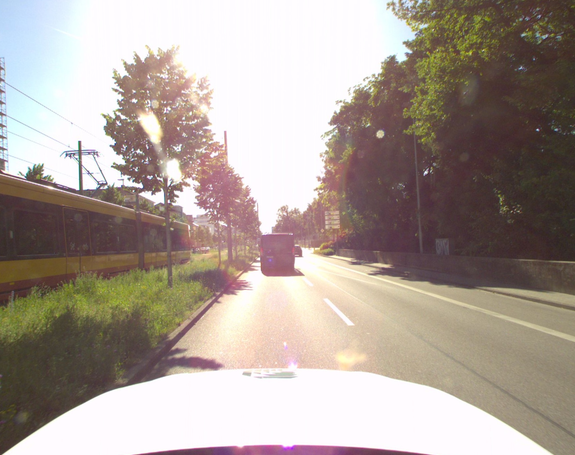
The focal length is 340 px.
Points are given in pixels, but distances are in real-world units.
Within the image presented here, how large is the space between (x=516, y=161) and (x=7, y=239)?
15596 millimetres

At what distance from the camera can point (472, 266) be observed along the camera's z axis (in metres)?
12.9

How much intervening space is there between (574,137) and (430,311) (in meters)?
7.59

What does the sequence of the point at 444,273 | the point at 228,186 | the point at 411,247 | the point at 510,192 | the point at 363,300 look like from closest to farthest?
the point at 363,300
the point at 510,192
the point at 444,273
the point at 228,186
the point at 411,247

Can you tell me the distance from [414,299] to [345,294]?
75.2 inches

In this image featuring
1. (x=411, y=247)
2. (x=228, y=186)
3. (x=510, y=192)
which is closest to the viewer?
(x=510, y=192)

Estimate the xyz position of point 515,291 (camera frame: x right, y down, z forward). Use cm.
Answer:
(630, 176, 977)

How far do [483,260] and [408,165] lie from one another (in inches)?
387

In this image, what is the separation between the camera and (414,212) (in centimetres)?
2054

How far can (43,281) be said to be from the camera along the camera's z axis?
8905 millimetres

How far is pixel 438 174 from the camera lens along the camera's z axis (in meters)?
17.0

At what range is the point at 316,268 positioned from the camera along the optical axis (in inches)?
825

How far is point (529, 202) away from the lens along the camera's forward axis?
37.3 ft

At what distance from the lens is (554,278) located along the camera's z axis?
9.34 metres

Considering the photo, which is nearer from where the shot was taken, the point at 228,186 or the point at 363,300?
the point at 363,300

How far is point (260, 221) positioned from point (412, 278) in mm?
36617

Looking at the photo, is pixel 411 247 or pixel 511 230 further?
pixel 411 247

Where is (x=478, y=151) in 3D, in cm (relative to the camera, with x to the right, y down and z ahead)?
(794, -311, 1485)

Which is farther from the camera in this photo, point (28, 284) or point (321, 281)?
point (321, 281)

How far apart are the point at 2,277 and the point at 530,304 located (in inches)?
489

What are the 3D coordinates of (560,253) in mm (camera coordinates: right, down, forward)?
(7702, 752, 10067)

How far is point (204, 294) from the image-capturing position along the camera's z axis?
8904 millimetres

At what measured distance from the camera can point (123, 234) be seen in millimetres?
15077
